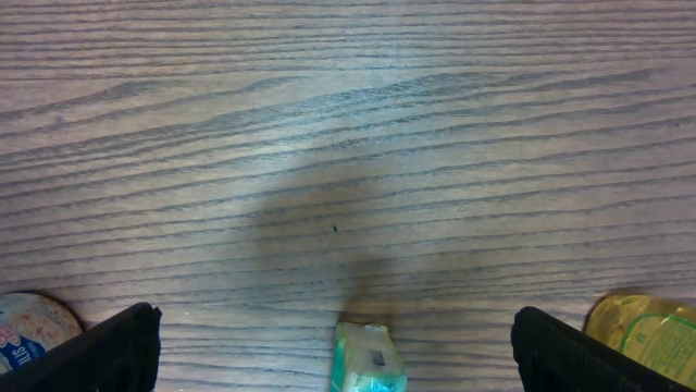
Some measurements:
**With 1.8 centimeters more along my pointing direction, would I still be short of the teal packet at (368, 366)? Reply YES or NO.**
YES

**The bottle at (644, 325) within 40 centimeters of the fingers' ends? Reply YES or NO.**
YES

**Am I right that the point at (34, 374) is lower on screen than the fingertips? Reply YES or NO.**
YES

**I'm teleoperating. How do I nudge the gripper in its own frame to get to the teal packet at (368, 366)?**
1.0 centimeters right, 5.3 centimeters down and 3.0 centimeters forward

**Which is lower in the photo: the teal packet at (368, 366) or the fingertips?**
the teal packet at (368, 366)

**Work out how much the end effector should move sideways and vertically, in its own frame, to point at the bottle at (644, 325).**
13.9 centimeters right and 5.2 centimeters down

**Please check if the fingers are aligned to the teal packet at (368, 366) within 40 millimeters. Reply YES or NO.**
NO

